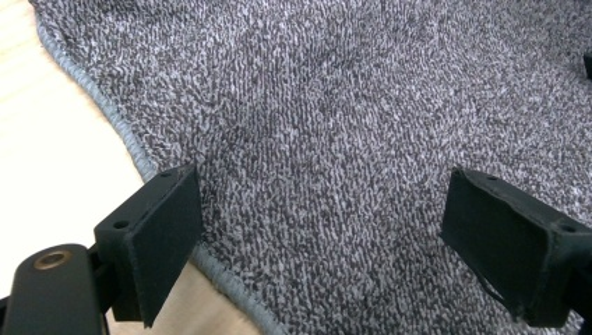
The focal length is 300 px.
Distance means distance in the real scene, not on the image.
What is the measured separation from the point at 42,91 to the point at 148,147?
0.181 ft

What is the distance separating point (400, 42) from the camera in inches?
5.70

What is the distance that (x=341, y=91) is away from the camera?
0.121 m

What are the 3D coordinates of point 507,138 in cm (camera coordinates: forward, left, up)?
(12.0, -8.4, 1.2)

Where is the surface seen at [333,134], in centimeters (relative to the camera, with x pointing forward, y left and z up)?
(10.9, -1.3, 1.2)

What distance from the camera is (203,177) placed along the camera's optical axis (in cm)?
9.8

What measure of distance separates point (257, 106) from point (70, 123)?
72mm

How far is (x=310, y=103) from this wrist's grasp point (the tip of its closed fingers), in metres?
0.032

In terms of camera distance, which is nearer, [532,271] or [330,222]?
[532,271]

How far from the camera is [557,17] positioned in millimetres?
169

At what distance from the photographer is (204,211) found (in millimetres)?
95

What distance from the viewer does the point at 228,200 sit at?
101 millimetres

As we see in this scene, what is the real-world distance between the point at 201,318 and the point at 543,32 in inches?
8.44

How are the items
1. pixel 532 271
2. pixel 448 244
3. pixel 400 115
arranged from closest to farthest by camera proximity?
1. pixel 532 271
2. pixel 448 244
3. pixel 400 115

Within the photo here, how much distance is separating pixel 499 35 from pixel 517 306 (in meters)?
0.148

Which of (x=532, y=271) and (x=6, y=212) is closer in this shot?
(x=532, y=271)

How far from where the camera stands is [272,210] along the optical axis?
0.357 feet

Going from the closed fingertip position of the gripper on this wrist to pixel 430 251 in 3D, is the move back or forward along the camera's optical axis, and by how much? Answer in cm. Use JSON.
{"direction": "back", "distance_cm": 1.8}

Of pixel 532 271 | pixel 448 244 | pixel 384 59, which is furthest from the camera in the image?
pixel 384 59

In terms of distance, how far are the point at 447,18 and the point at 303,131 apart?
0.115 meters

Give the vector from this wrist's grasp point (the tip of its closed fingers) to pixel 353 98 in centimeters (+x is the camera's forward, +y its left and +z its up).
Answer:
(0.7, -1.3, 3.5)

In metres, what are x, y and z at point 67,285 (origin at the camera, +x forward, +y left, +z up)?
(0.052, 0.040, -0.020)

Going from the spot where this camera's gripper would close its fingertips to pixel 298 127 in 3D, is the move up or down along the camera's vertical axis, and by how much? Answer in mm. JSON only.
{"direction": "up", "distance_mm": 22}

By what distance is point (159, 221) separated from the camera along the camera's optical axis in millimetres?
70

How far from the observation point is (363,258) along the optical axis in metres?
0.105
